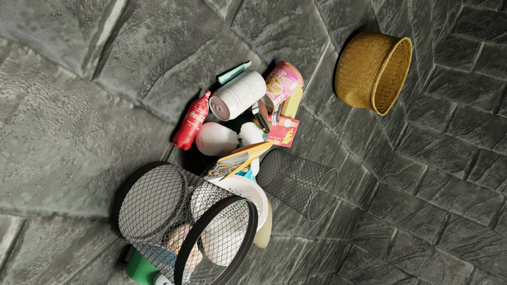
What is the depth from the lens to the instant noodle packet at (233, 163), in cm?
87.0
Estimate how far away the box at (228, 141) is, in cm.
86.8
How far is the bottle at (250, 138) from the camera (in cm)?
101.9
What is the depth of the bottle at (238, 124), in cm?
95.6
